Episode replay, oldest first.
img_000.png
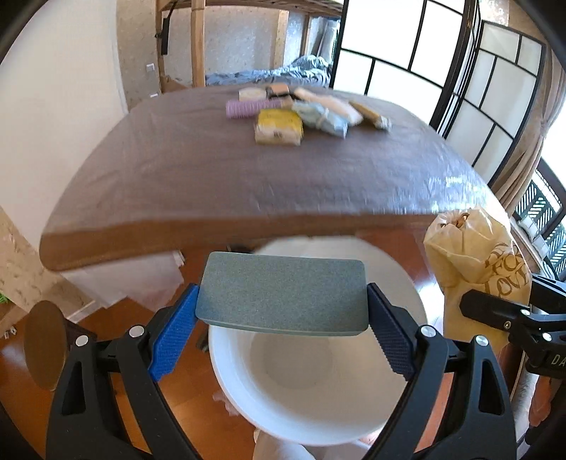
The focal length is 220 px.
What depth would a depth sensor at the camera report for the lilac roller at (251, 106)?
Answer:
Approximately 276mm.
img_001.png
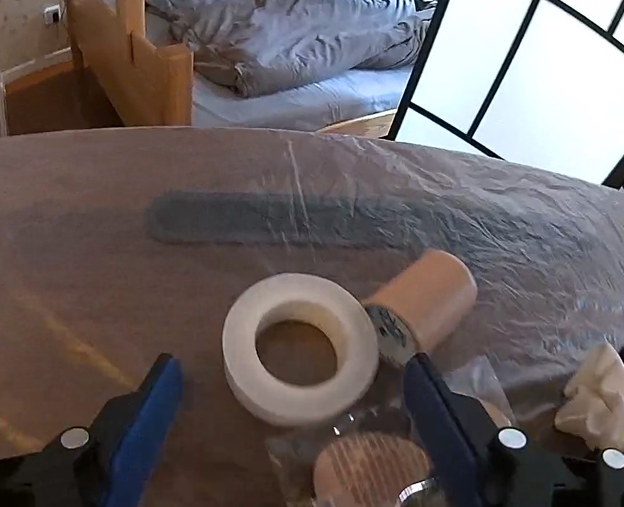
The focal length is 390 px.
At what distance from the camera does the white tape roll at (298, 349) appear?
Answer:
Approximately 132mm.
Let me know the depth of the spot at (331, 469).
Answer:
Approximately 108mm.
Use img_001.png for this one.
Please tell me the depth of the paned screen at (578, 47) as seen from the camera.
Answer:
Approximately 724mm.
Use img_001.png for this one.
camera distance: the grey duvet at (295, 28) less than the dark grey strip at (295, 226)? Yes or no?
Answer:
No.
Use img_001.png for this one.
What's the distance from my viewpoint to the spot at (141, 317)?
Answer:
Approximately 127mm.
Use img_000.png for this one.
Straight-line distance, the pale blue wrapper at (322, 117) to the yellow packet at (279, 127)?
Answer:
Approximately 57mm.
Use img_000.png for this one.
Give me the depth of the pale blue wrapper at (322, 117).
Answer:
Approximately 240mm.
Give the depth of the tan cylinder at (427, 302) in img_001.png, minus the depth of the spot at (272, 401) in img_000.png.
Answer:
-113mm.
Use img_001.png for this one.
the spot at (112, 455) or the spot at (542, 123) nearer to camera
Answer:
The spot at (112, 455).
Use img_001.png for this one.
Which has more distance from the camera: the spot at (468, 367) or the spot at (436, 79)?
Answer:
The spot at (436, 79).
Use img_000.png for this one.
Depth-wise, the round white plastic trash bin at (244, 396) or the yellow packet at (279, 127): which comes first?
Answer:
The round white plastic trash bin.
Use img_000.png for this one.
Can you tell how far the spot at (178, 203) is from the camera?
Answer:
Approximately 171mm.
